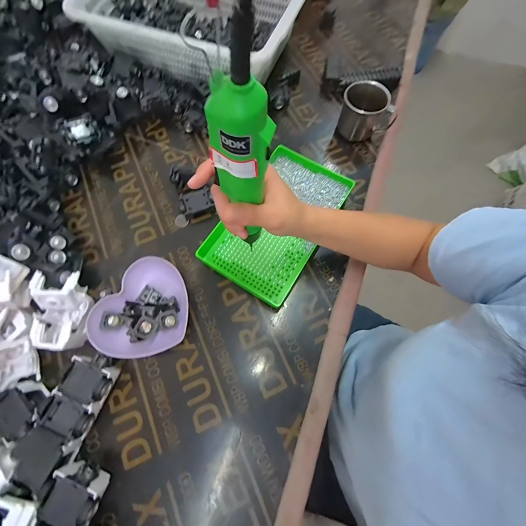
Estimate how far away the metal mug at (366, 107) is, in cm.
46.7
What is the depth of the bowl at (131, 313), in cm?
36.9
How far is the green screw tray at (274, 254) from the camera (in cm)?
41.2
